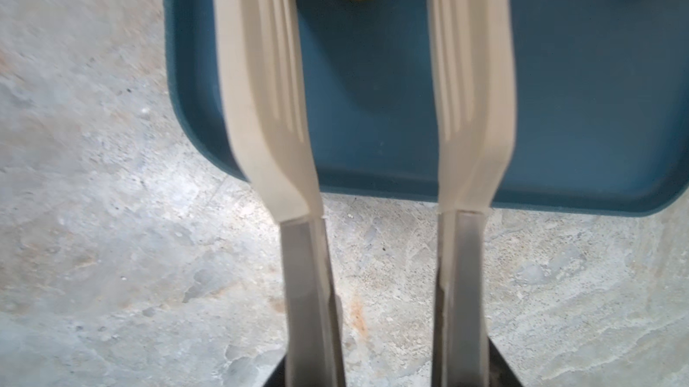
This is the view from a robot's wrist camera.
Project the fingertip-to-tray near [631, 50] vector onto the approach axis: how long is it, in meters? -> About 0.094 meters, forward only.
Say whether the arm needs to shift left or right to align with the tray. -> My answer: right.
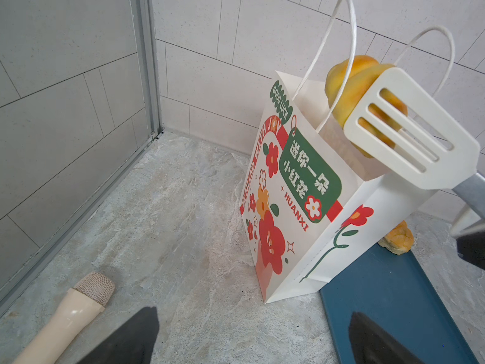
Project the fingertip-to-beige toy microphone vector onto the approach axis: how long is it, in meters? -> About 0.129 meters, forward only.
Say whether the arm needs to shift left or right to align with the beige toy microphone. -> My answer: left.
